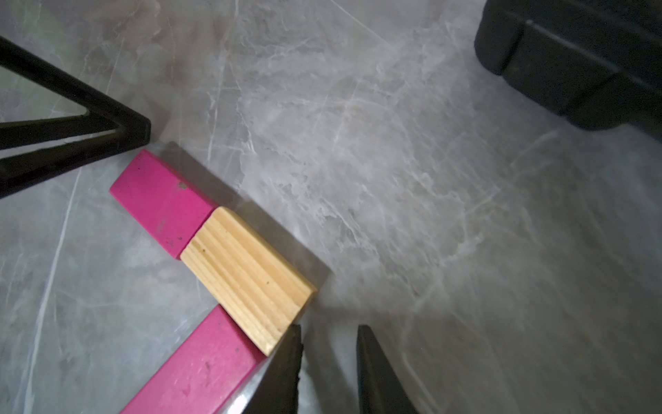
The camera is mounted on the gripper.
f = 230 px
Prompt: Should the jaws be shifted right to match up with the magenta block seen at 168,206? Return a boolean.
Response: False

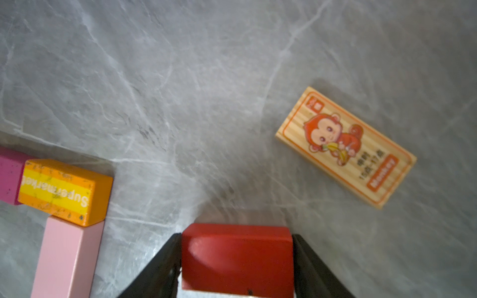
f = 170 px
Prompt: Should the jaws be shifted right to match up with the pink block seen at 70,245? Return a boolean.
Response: False

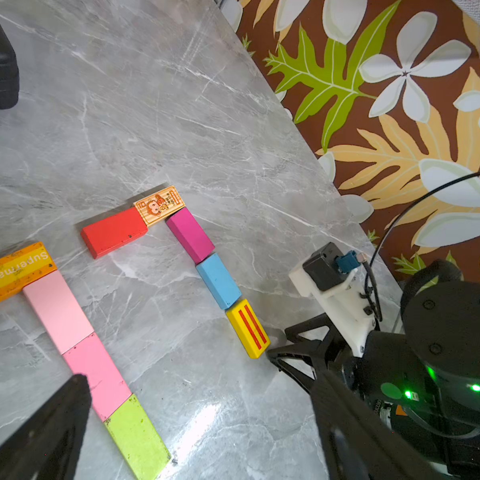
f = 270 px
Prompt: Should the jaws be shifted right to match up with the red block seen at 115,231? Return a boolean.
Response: False

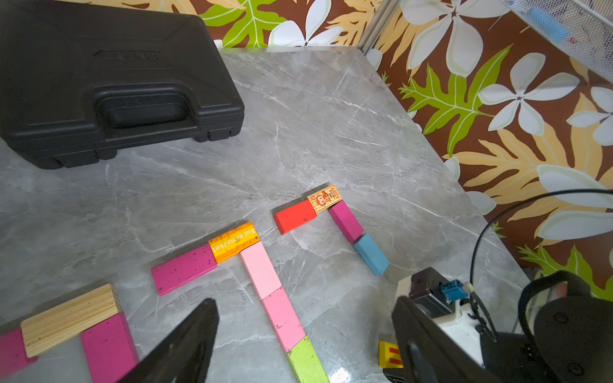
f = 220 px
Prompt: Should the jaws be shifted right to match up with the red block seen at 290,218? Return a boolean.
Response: False

